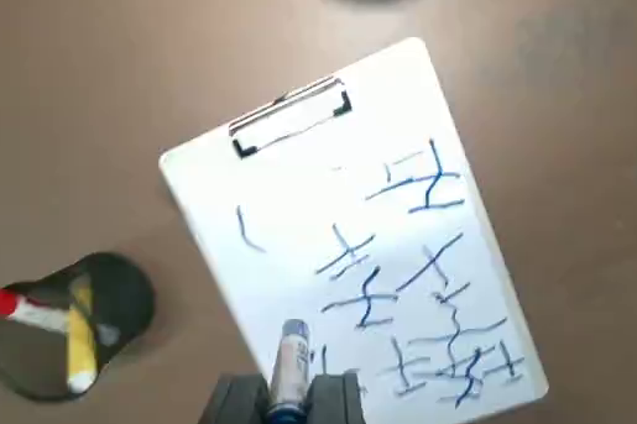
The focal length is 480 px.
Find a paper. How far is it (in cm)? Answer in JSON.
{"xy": [354, 233], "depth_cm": 38.0}
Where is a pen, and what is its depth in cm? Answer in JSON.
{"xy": [288, 381], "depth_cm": 14.6}
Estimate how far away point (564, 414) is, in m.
0.405
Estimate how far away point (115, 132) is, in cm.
38.0
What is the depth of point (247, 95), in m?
0.365
